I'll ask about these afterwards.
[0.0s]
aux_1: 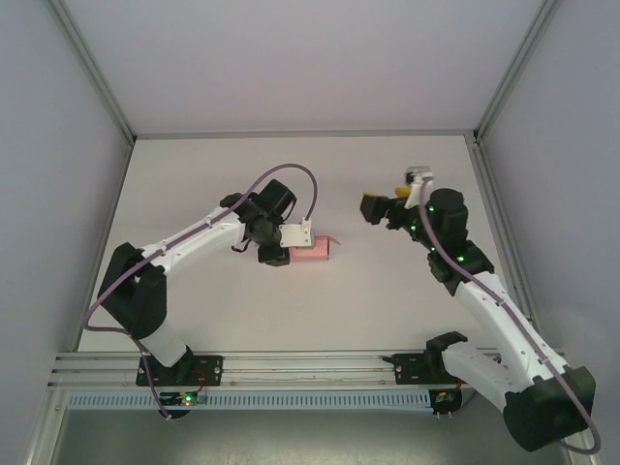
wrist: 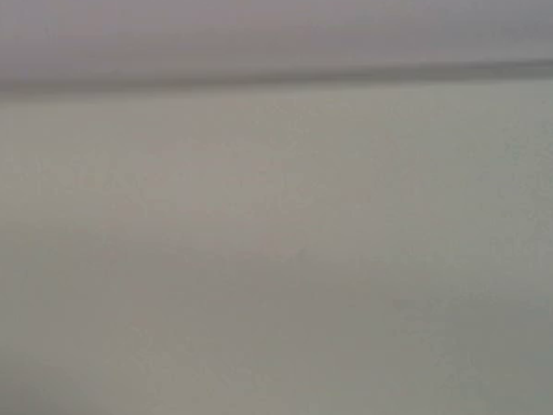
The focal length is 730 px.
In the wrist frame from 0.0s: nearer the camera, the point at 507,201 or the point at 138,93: The point at 507,201
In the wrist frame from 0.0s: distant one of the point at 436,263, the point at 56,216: The point at 56,216
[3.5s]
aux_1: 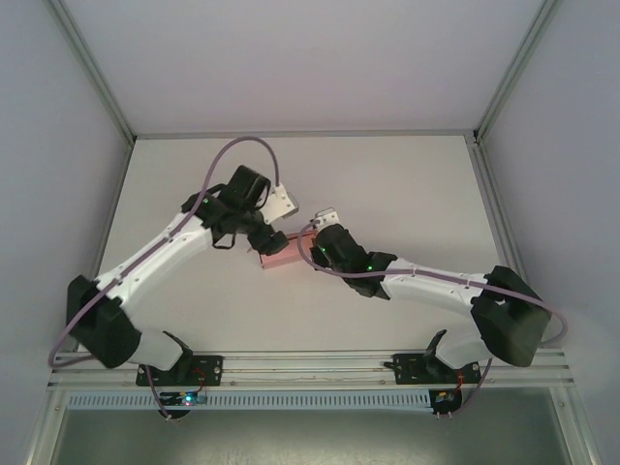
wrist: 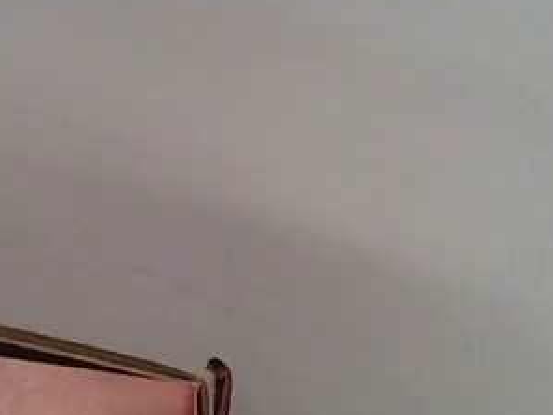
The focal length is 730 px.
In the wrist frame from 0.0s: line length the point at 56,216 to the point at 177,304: 16.6 cm
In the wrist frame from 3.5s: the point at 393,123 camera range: 27.2 cm
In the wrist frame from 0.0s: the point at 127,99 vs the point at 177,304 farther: The point at 127,99
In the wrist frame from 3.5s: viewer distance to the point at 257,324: 22.8 cm
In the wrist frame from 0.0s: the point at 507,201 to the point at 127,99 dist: 36.9 cm
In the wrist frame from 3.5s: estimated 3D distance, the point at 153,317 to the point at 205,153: 6.4 cm
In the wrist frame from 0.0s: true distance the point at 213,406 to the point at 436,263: 15.6 cm
